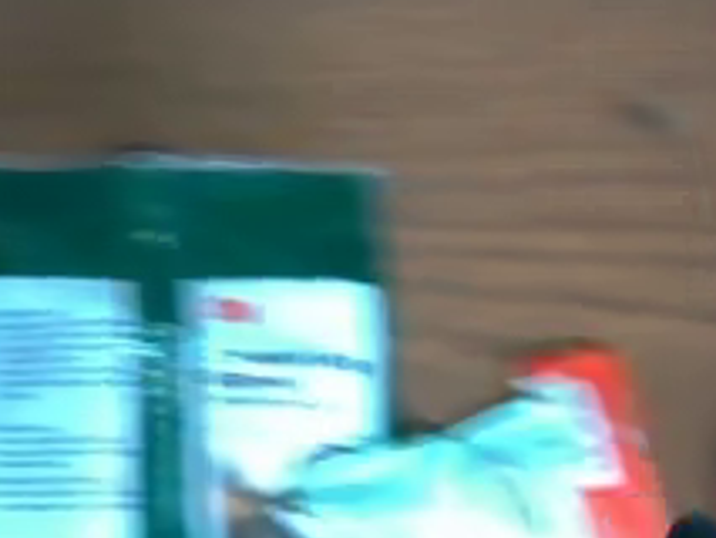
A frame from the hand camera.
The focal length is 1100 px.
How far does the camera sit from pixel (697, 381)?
0.400 meters
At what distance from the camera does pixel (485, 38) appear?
0.413 meters
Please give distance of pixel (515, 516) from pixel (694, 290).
0.115 meters
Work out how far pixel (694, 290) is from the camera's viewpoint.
0.409 meters
